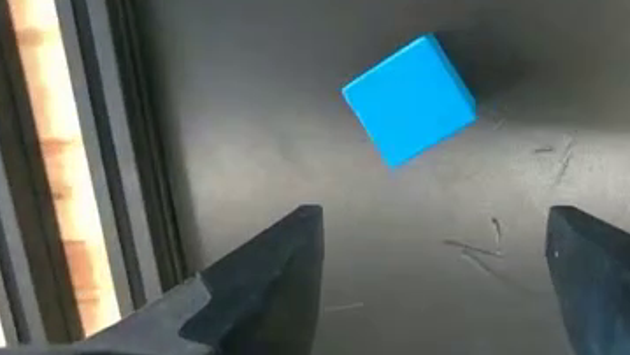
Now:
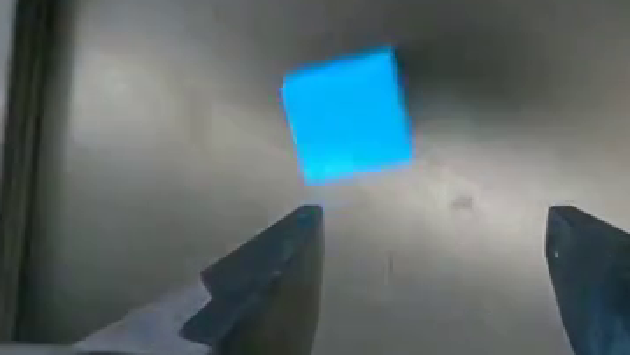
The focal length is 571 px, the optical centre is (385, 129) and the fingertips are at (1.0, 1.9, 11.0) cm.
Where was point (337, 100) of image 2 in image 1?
[391, 84]
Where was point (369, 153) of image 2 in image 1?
[434, 123]
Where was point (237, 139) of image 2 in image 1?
[326, 153]
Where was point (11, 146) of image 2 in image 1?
[153, 216]
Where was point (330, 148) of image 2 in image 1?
[400, 129]
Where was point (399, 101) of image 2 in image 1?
[449, 71]
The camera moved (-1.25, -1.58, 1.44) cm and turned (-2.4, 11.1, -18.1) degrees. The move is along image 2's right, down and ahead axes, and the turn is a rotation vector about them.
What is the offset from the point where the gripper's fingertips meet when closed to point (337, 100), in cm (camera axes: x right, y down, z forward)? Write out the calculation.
Match in image 1: (391, 84)
Lens distortion: small
With the camera's turn undone = (391, 84) rotated by (2.4, -11.1, 18.1) degrees = (299, 46)
Disparity in y = 46 - 100 = -54 px
Pixels from centre = 46 - 129 = -83 px
Depth = (focal length * move down - pixels from centre * move ahead) / disparity = (571 * (-1.58) - (-83) * 1.44) / (-54) = (-902.18 - (-119.52)) / (-54) = -782.66 / (-54) = 14.5 cm
Right of the camera = (x - centre x) * depth / focal length = (337 - 385) * 14.5 / 571 = -1.2 cm
Down from the camera = (y - centre y) * depth / focal length = (100 - 129) * 14.5 / 571 = -0.7 cm
Offset = (right, down, depth) - fingertips = (-1.2, -0.7, 14.5) - (1.0, 1.9, 11.0) = (-2.2, -2.6, 3.5) cm
Between the fingers? no
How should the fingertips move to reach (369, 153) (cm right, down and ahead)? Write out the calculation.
Match in image 1: (434, 123)
Lens distortion: small
With the camera's turn undone = (434, 123) rotated by (2.4, -11.1, 18.1) degrees = (328, 98)
Disparity in y = 98 - 153 = -55 px
Pixels from centre = 98 - 129 = -31 px
Depth = (focal length * move down - pixels from centre * move ahead) / disparity = (571 * (-1.58) - (-31) * 1.44) / (-55) = (-902.18 - (-44.64)) / (-55) = -857.54 / (-55) = 15.6 cm
Right of the camera = (x - centre x) * depth / focal length = (369 - 385) * 15.6 / 571 = -0.4 cm
Down from the camera = (y - centre y) * depth / focal length = (153 - 129) * 15.6 / 571 = 0.7 cm
Offset = (right, down, depth) - fingertips = (-0.4, 0.7, 15.6) - (1.0, 1.9, 11.0) = (-1.4, -1.2, 4.6) cm
Between the fingers? no
